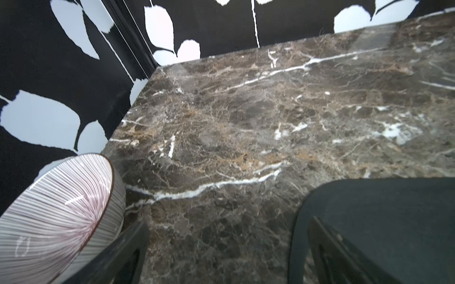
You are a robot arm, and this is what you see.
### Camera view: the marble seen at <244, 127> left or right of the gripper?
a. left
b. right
b

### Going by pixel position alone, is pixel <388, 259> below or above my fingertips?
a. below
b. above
a

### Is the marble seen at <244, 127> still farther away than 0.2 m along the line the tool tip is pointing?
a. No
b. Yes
a

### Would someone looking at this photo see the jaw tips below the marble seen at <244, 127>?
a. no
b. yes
b

